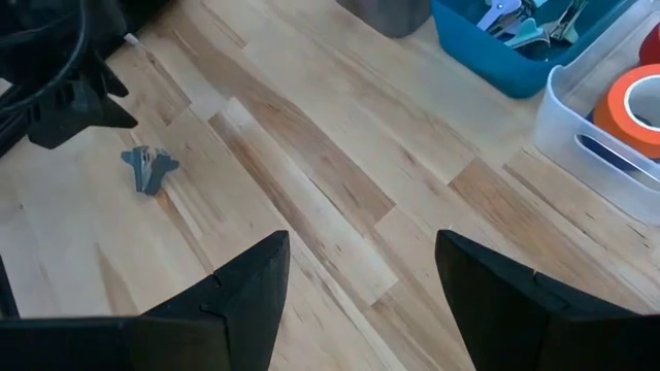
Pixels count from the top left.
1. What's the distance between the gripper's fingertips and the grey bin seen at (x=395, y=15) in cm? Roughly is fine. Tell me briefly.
approx 29 cm
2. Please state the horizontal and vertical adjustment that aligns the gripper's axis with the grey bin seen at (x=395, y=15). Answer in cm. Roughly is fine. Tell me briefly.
It's 5 cm to the right and 10 cm up.
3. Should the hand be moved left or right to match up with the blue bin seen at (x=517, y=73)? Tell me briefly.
Right, I think.
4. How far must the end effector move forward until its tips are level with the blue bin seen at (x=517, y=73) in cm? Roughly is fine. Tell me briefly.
19 cm ahead.
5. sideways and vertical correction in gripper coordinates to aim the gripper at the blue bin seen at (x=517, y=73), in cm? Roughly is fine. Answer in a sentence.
Move the gripper 13 cm to the right and 5 cm up.
